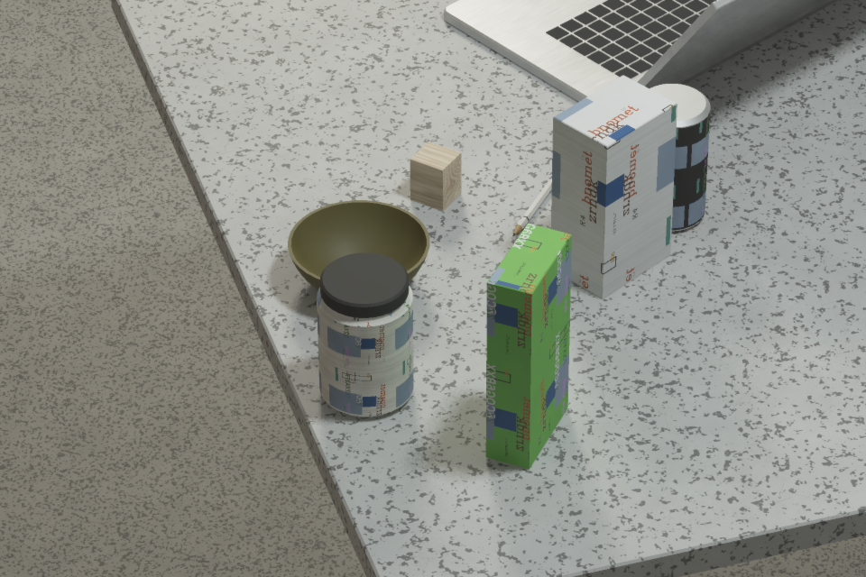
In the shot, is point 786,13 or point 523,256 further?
point 786,13

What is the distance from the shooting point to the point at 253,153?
3.282 meters

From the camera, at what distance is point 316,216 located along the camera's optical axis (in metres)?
3.138

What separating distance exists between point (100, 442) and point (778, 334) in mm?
1180

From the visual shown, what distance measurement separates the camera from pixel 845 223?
10.473 ft

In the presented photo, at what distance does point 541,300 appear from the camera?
2841 millimetres

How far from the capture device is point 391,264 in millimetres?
2946

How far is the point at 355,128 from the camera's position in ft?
10.869

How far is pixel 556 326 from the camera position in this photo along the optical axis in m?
2.896

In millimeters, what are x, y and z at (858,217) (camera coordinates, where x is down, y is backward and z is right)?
(-64, -3198, 384)

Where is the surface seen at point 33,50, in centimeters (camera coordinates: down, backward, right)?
(-31.4, -465.2, -52.5)

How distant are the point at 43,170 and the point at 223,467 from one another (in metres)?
0.625

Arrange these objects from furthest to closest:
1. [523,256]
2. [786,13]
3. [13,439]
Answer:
[13,439] → [786,13] → [523,256]

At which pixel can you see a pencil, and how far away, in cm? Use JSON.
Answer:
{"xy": [533, 207], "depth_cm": 320.1}

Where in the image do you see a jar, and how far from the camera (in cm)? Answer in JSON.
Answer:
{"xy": [365, 334], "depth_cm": 291.8}

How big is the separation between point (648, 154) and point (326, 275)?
31.8 cm

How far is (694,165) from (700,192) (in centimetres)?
3.7

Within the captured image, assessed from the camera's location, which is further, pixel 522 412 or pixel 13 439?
pixel 13 439

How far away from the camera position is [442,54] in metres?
3.410
